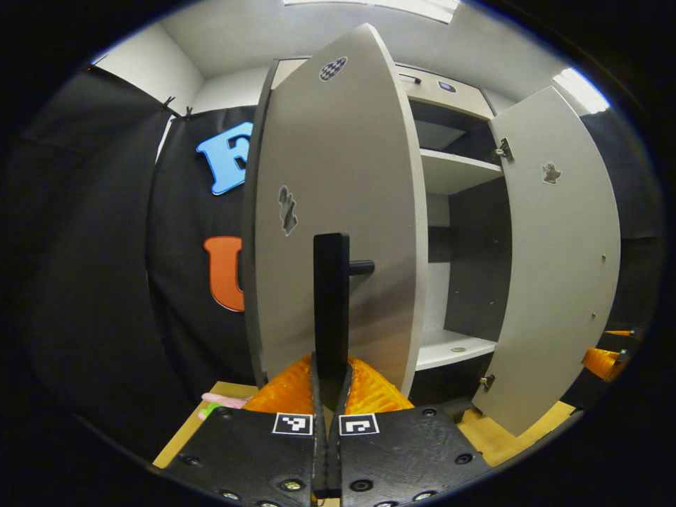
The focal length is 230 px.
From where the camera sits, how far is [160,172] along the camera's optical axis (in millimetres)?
641

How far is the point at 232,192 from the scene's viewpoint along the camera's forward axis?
28.34 inches

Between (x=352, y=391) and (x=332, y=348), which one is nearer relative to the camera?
(x=352, y=391)

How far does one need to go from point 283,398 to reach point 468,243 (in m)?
0.59

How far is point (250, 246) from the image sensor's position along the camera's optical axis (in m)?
0.27

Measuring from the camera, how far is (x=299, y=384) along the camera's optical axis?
0.10 m

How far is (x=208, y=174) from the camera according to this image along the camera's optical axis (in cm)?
71.0

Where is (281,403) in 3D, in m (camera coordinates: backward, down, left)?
(-0.080, 0.078, 0.026)

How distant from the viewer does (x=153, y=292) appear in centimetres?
64.8

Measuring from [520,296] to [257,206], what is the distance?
485mm

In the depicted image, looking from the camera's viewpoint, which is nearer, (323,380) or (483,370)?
(323,380)

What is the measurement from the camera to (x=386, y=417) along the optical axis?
63 mm

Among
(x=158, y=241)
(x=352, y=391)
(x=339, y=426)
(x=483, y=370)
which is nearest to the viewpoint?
(x=339, y=426)

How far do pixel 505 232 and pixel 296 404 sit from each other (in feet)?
1.63

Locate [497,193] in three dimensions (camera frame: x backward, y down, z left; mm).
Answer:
(-393, -153, -355)

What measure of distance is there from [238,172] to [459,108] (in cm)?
73.7

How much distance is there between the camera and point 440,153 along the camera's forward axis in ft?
1.06

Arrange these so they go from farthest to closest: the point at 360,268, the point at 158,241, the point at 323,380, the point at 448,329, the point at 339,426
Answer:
1. the point at 158,241
2. the point at 448,329
3. the point at 360,268
4. the point at 323,380
5. the point at 339,426

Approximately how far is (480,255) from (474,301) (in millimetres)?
133

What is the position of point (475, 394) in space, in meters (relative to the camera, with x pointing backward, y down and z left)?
(-0.375, 0.396, -0.347)

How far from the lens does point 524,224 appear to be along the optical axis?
31.3 cm

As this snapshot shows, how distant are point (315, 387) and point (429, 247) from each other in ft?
1.88
